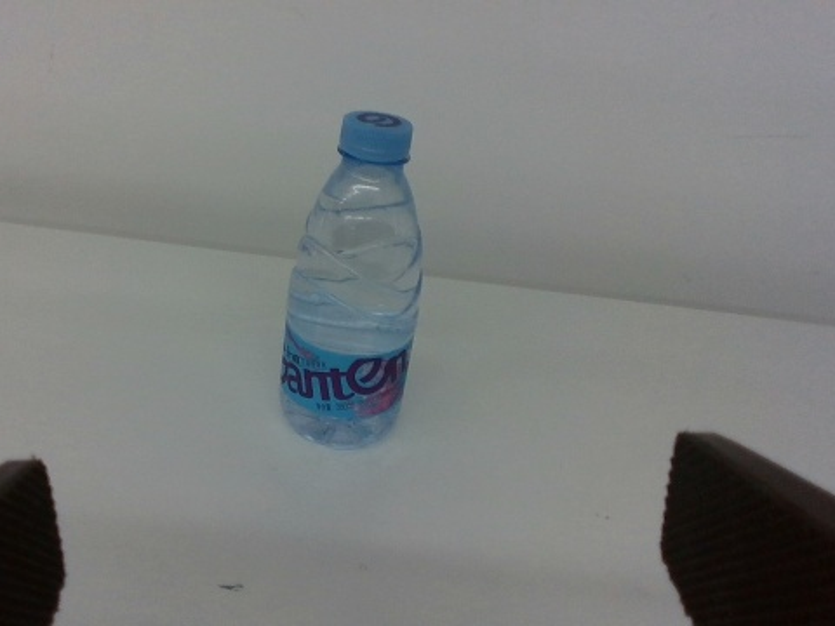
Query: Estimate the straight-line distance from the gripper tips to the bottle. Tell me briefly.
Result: 231 millimeters from the fingertips.
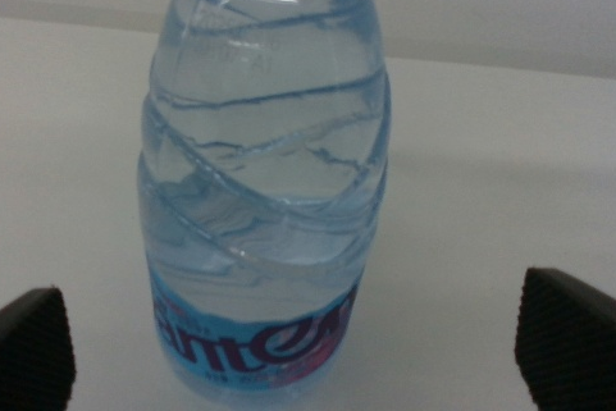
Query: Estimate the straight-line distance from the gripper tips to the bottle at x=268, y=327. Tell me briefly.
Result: 20 millimeters from the fingertips.
